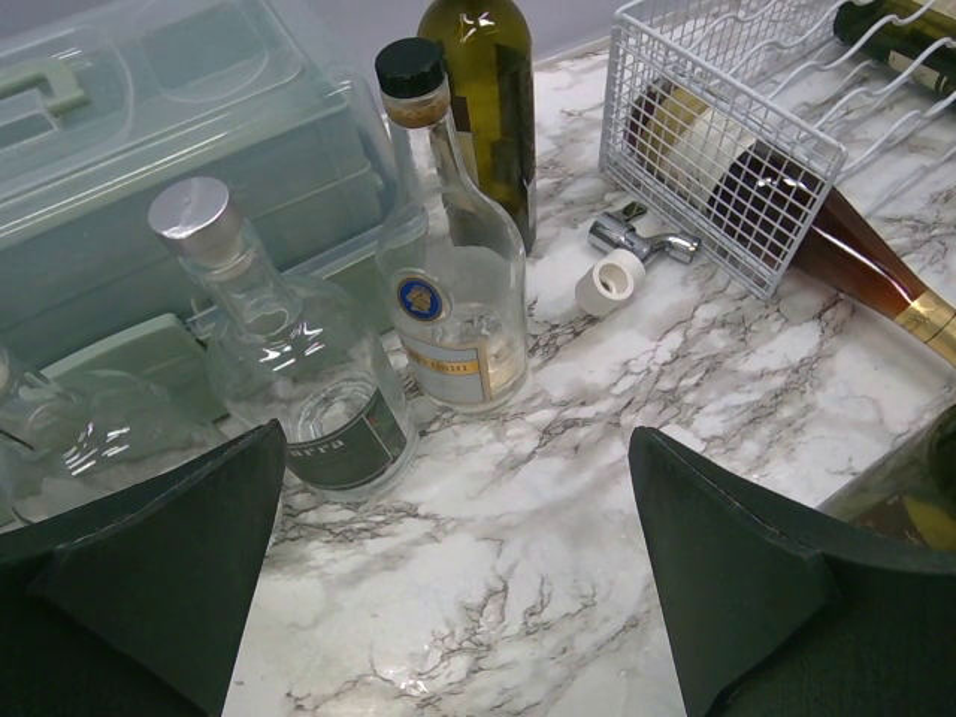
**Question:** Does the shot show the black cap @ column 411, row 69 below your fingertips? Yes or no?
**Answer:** no

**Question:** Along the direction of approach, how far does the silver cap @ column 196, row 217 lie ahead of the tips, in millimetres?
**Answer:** 107 millimetres

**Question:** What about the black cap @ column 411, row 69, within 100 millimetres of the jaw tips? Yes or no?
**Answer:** no

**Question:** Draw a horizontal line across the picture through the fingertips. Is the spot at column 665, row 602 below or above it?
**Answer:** below

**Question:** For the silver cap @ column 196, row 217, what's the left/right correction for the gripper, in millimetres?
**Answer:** left by 104 millimetres

